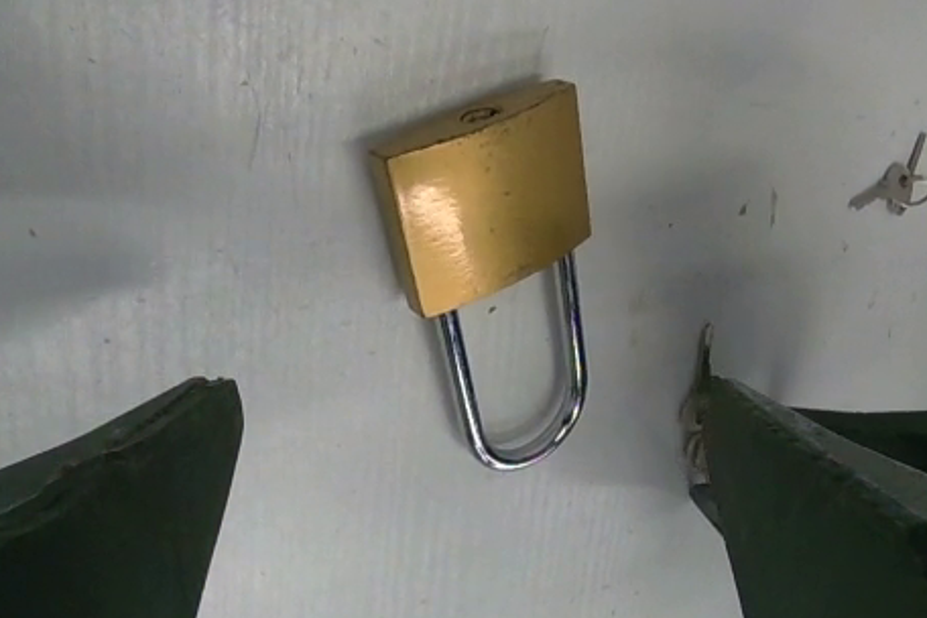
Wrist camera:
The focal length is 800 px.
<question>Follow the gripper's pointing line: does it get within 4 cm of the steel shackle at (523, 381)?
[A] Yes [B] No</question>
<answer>B</answer>
